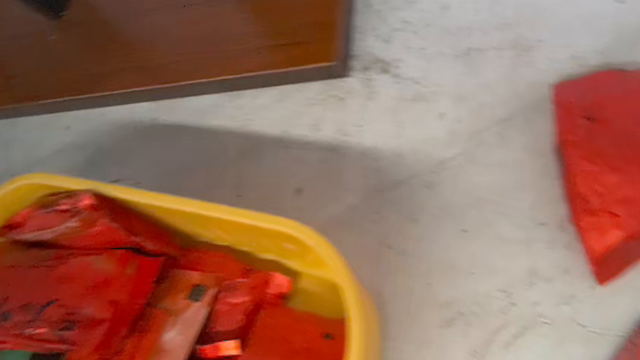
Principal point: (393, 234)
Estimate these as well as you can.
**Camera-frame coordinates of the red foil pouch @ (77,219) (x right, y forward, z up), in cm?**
-15.5, 25.4, 0.2

